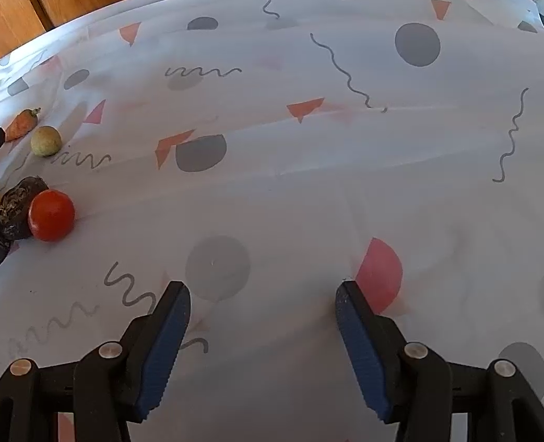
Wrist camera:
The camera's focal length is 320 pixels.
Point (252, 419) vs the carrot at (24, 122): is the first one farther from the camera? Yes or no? no
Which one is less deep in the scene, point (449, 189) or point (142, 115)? point (449, 189)
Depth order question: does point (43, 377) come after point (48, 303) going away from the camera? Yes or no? no
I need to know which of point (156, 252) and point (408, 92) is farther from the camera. point (408, 92)
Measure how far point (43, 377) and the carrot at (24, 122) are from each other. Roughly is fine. roughly 27 centimetres
